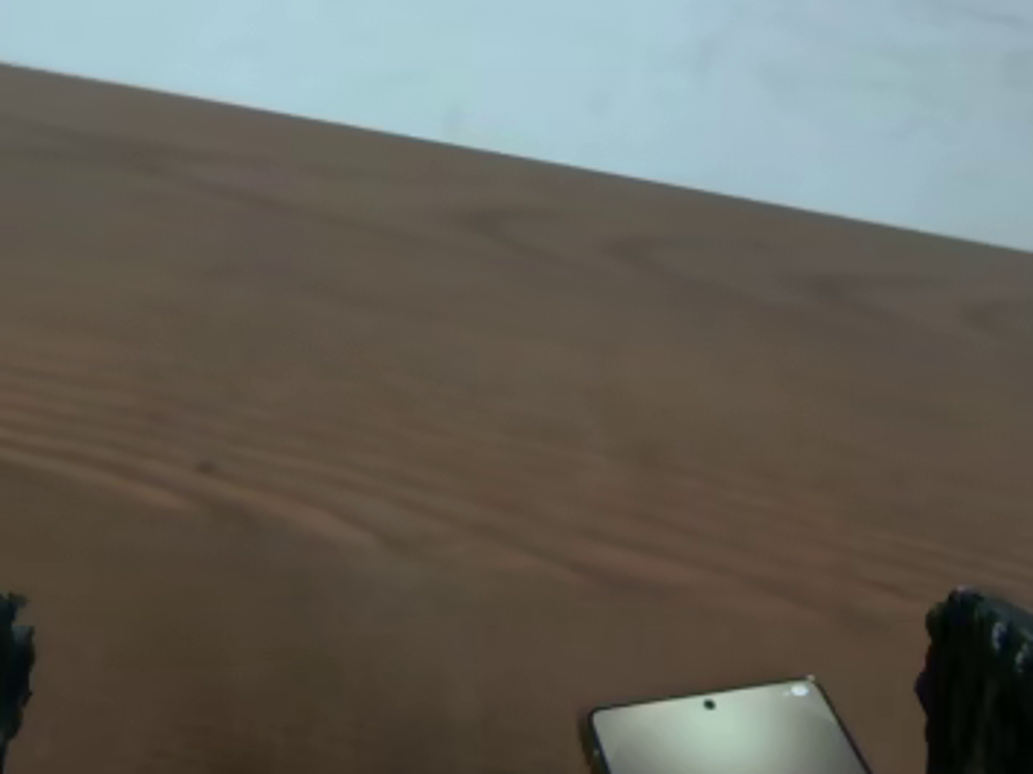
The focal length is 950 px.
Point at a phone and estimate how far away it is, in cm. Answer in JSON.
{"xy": [720, 763], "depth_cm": 26.0}
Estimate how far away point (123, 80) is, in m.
0.622
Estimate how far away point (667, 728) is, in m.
0.268
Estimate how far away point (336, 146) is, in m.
0.592
